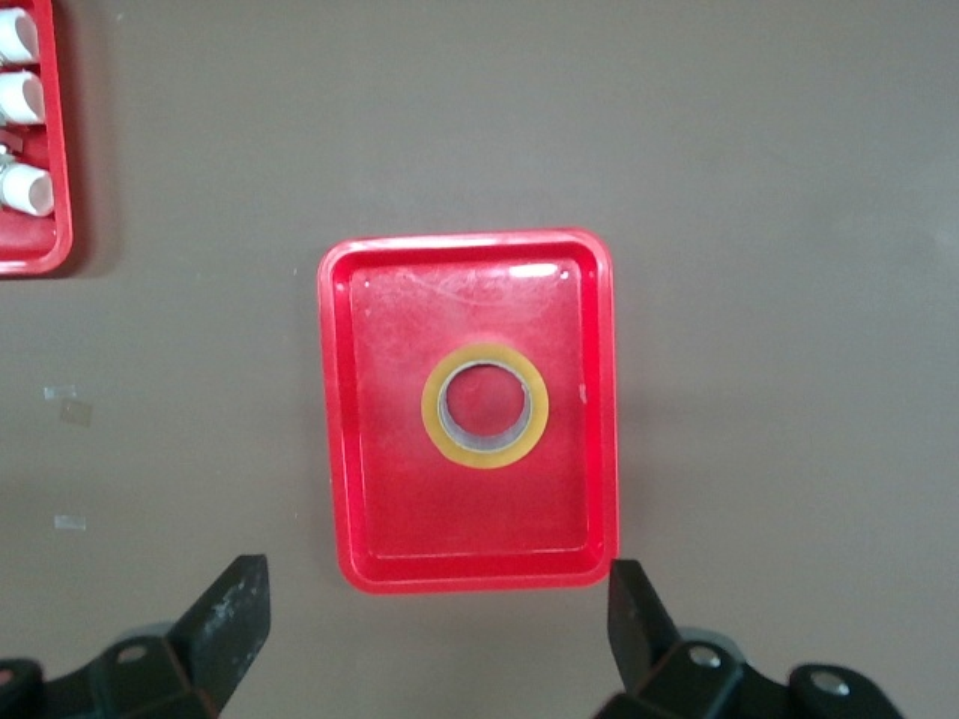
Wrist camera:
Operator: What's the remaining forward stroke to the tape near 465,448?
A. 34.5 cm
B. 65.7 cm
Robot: A
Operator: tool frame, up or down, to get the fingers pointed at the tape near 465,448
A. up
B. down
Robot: B
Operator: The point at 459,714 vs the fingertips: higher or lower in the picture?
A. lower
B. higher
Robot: A
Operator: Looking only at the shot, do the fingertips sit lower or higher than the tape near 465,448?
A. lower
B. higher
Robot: A
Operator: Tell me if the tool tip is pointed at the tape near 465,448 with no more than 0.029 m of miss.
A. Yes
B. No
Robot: B
